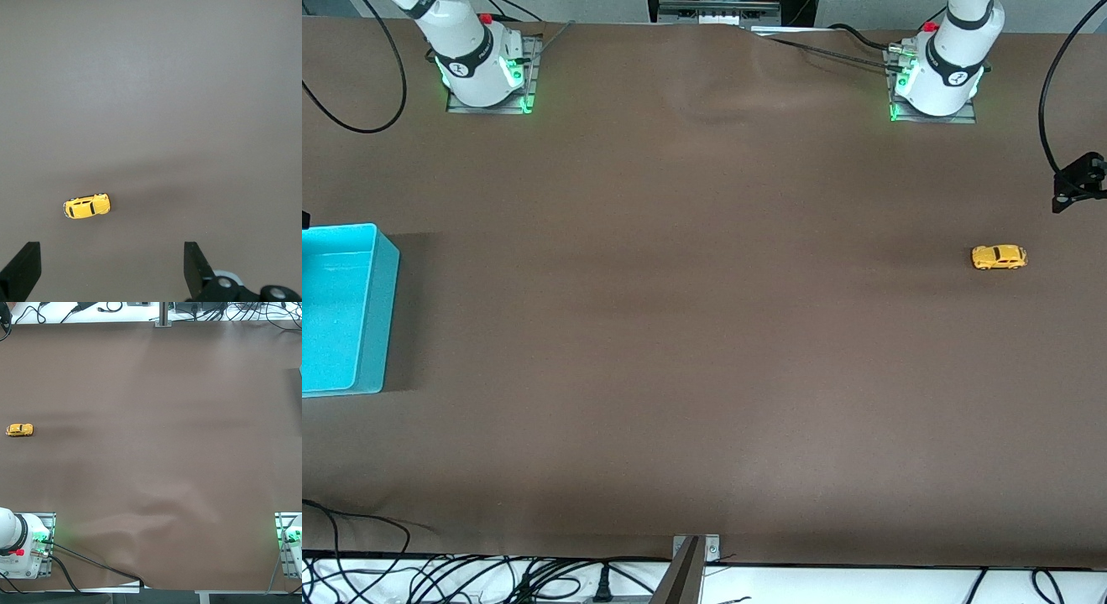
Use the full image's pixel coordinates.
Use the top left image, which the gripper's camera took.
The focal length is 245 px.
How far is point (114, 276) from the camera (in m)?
0.629
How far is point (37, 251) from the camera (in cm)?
15.7
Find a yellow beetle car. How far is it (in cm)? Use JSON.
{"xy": [86, 206], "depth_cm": 56.1}
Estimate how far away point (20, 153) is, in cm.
57.2
